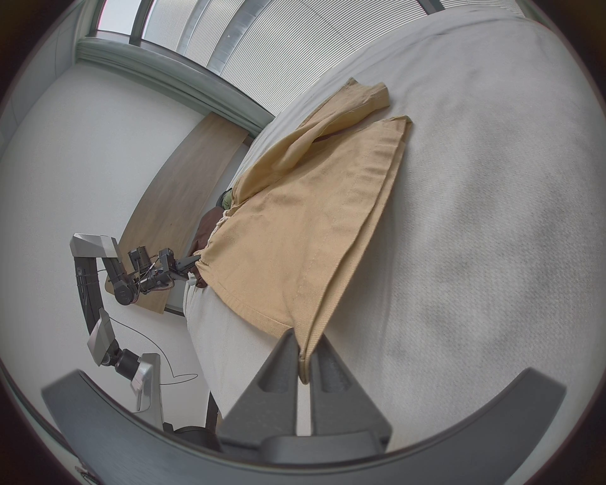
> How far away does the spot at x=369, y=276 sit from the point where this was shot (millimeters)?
~110 mm.
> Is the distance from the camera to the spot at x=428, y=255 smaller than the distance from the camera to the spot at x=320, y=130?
Yes.
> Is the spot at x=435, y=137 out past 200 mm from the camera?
No.
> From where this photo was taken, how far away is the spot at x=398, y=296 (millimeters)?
~90 mm.
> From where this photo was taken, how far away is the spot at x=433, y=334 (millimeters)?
~65 mm.
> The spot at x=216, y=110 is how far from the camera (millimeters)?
~1009 mm.
